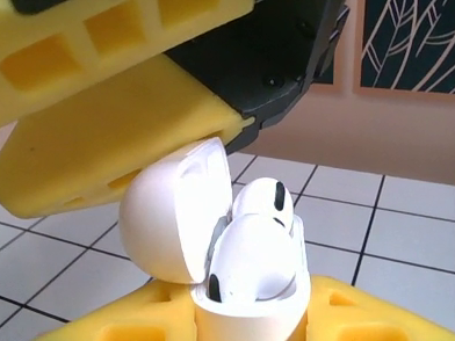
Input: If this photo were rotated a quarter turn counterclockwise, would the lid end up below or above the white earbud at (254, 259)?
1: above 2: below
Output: 2
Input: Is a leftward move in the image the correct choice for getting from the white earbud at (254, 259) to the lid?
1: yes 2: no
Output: 1
